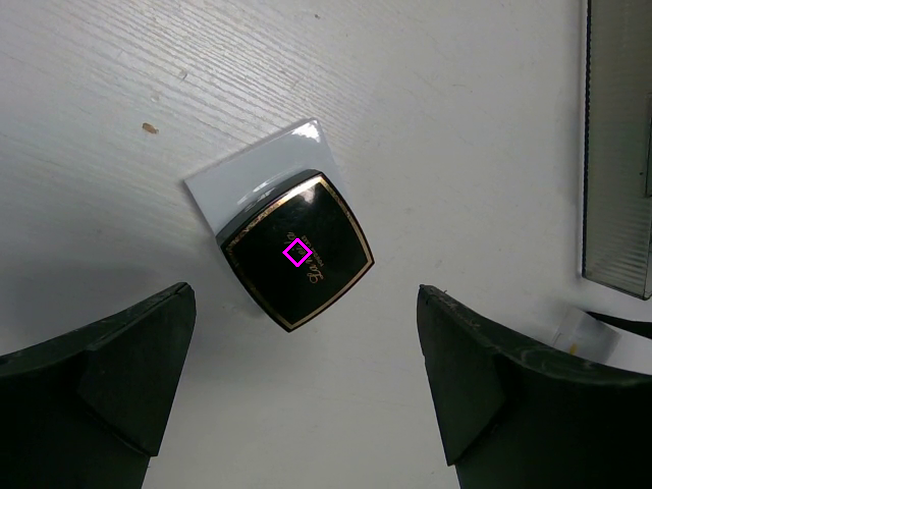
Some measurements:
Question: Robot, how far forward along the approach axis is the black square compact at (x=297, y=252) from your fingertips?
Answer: About 0.043 m.

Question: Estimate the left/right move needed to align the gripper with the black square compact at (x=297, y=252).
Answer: I'd say 0.005 m left.

